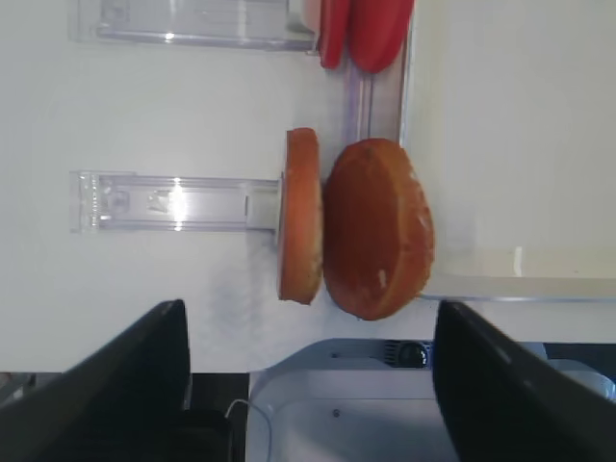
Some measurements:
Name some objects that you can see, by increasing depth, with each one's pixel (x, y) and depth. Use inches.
orange bread bun: [301, 223], 8.2 in
orange bread bun: [378, 241], 9.0 in
red plastic object: [335, 13], 9.0 in
red plastic object: [377, 32], 9.2 in
clear plastic holder: [250, 24], 11.6 in
clear plastic holder: [100, 200], 11.6 in
white tray: [510, 117], 12.3 in
white tray: [319, 415], 21.3 in

